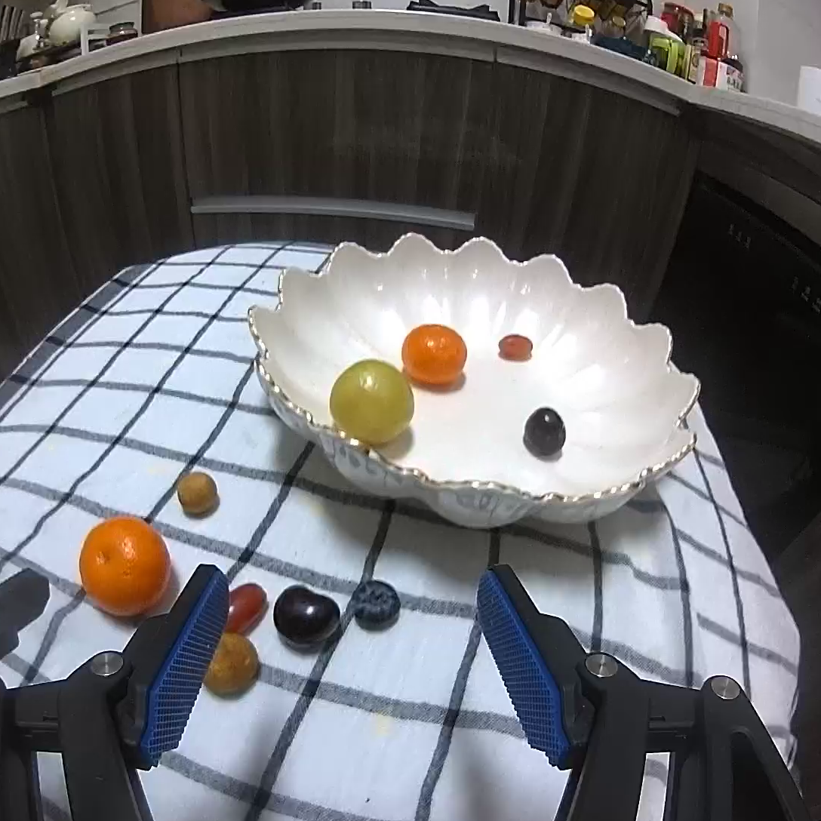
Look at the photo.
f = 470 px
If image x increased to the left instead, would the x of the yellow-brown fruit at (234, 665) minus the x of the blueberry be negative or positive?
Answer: positive
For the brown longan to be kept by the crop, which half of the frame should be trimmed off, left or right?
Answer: right
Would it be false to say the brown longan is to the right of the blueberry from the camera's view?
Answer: yes
